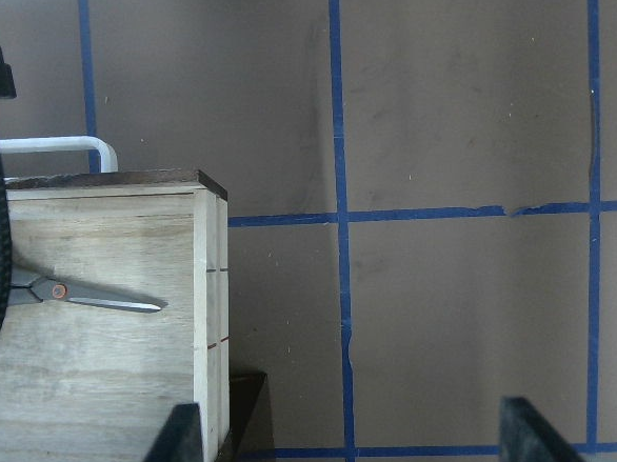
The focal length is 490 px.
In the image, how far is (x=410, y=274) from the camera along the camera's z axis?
0.475 meters

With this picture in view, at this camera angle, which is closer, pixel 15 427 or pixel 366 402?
pixel 15 427

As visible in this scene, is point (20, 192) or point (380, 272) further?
point (380, 272)

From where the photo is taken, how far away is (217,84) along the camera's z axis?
18.57 inches

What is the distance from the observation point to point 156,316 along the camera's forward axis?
0.378m

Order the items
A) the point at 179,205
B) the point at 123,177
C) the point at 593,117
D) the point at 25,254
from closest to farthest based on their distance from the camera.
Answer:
the point at 123,177, the point at 179,205, the point at 25,254, the point at 593,117

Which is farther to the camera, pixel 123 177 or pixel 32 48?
pixel 32 48

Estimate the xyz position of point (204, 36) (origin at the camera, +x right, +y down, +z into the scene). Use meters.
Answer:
(-0.099, -0.186, 0.468)

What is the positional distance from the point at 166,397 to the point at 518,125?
38.9cm

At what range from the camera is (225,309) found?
378 mm

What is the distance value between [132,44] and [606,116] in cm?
45.4

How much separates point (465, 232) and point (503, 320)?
9.4 centimetres

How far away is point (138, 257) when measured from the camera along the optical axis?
38.3 cm

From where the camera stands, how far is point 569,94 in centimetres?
45.2

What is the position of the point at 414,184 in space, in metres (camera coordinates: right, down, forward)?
(0.101, -0.044, 0.468)

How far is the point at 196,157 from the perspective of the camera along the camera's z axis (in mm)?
479

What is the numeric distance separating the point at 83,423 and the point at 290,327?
0.198 metres

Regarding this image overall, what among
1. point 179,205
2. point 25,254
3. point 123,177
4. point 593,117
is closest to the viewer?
point 123,177

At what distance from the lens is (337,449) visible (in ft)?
1.617

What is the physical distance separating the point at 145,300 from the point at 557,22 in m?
0.437

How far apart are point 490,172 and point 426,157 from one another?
0.200ft

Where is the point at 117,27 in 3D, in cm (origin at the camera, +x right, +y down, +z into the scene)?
(-18.5, -19.7, 47.3)

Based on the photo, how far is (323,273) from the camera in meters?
0.480
